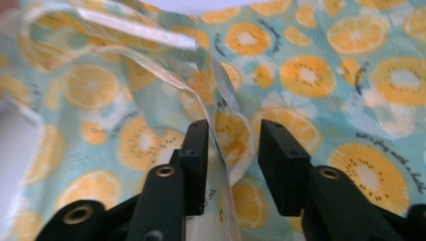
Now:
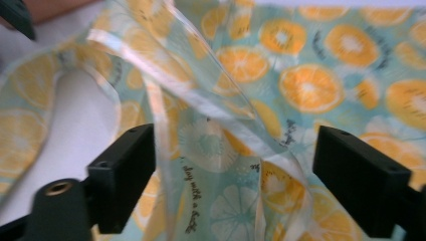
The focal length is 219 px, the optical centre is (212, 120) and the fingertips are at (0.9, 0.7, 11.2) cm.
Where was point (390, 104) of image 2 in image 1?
[282, 80]
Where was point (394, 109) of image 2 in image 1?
[285, 84]
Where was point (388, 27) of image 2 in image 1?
[276, 16]
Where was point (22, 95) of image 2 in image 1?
out of view
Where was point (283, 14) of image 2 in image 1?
[189, 21]
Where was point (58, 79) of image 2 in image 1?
out of view
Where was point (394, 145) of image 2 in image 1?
[286, 114]
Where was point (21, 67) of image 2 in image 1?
out of view
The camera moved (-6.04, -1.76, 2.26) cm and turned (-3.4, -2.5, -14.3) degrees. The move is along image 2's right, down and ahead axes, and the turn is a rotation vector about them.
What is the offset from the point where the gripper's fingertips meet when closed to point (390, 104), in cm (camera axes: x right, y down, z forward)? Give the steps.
In image 1: (282, 80)
Lens distortion: small
With the camera's turn undone = (282, 80) rotated by (3.4, 2.5, 14.3) degrees = (303, 86)
Parallax in x = 303 − 390 = -87 px
Pixels from centre = 303 − 212 = 91 px
Depth = (focal length × move right − pixels from centre × move ahead) ÷ parallax = (219 × (-6.04) − 91 × 2.26) ÷ (-87) = (-1322.76 − 205.66) ÷ (-87) = -1528.42 ÷ (-87) = 17.6 cm
Right of the camera = (x − centre x) × depth ÷ focal length = (390 − 212) × 17.6 ÷ 219 = 14.3 cm
Down from the camera = (y − centre y) × depth ÷ focal length = (104 − 120) × 17.6 ÷ 219 = -1.3 cm
Offset = (right, down, depth) − fingertips = (14.3, -1.3, 17.6) − (0.9, 0.7, 11.2) = (13.4, -2.0, 6.4) cm
Would closing now pinch that exact spot? no
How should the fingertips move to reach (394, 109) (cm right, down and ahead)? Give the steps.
In image 1: (285, 84)
Lens distortion: small
With the camera's turn undone = (285, 84) rotated by (3.4, 2.5, 14.3) degrees = (305, 91)
Parallax in x = 305 − 394 = -89 px
Pixels from centre = 305 − 212 = 93 px
Depth = (focal length × move right − pixels from centre × move ahead) ÷ parallax = (219 × (-6.04) − 93 × 2.26) ÷ (-89) = (-1322.76 − 210.18) ÷ (-89) = -1532.94 ÷ (-89) = 17.2 cm
Right of the camera = (x − centre x) × depth ÷ focal length = (394 − 212) × 17.2 ÷ 219 = 14.3 cm
Down from the camera = (y − centre y) × depth ÷ focal length = (109 − 120) × 17.2 ÷ 219 = -0.9 cm
Offset = (right, down, depth) − fingertips = (14.3, -0.9, 17.2) − (0.9, 0.7, 11.2) = (13.4, -1.6, 6.0) cm
Would closing now pinch that exact spot? no
